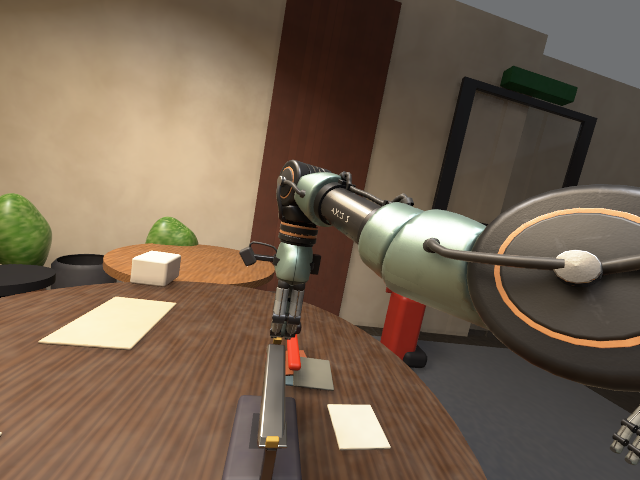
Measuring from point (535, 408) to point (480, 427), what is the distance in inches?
25.84

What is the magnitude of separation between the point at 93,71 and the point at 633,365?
10.008 feet

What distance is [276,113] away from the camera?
223.7cm

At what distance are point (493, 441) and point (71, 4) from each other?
419.2cm

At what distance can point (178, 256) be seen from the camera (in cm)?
102.4

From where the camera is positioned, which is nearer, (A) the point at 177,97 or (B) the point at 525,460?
(B) the point at 525,460

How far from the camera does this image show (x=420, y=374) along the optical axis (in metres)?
2.007

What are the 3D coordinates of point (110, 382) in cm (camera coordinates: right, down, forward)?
(-39.3, 26.7, 47.2)

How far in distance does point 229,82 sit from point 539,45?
3102 millimetres

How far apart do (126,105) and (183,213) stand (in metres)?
0.965

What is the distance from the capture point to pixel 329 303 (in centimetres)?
258.4

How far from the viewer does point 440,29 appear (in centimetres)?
238.1

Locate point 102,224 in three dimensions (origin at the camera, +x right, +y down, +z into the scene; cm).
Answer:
(-188.4, -13.4, 217.8)

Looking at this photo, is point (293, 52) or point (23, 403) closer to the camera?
point (23, 403)

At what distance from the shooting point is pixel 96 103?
80.37 inches

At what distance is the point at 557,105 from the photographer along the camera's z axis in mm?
2614

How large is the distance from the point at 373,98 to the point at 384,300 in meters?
2.016

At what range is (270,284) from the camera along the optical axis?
2.458 metres

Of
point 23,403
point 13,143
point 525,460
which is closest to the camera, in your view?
point 23,403

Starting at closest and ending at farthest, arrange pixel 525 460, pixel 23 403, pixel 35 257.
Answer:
pixel 23 403 → pixel 525 460 → pixel 35 257

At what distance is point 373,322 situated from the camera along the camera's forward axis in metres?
2.729

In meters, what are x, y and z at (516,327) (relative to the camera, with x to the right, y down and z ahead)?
(0.097, 0.043, 0.125)

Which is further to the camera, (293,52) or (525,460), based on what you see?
(293,52)
